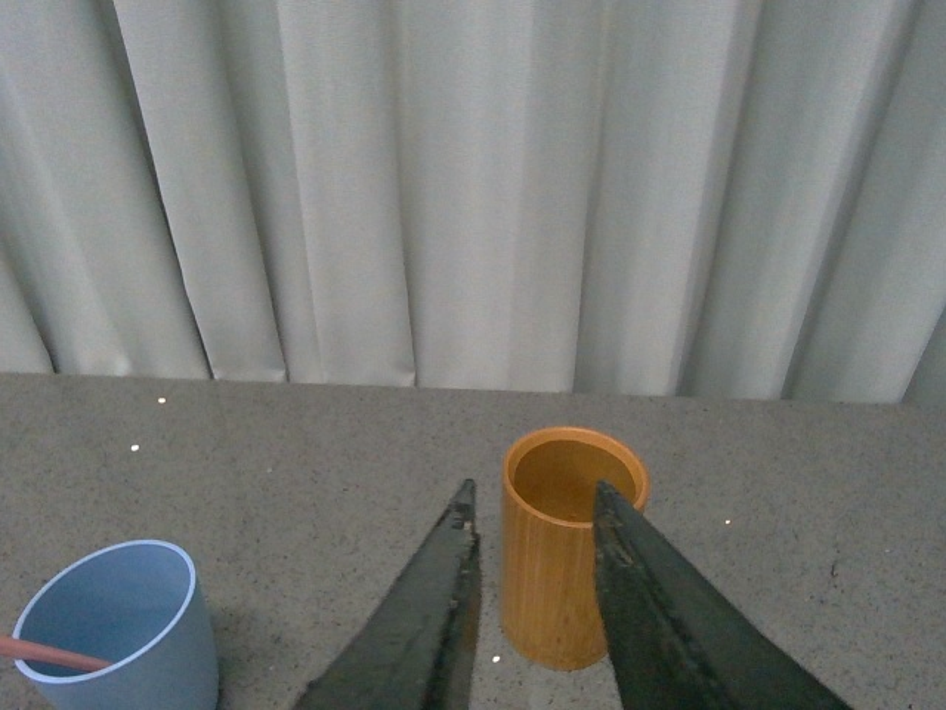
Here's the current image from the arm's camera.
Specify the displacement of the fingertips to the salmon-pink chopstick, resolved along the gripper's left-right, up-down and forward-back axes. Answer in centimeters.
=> 20 cm to the left, 19 cm down and 9 cm forward in the hand's frame.
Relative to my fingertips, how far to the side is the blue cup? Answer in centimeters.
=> 20 cm to the left, approximately.
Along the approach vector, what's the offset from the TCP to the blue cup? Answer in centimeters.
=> Something like 14 cm.
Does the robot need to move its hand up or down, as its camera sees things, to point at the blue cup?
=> Down from the camera's view.
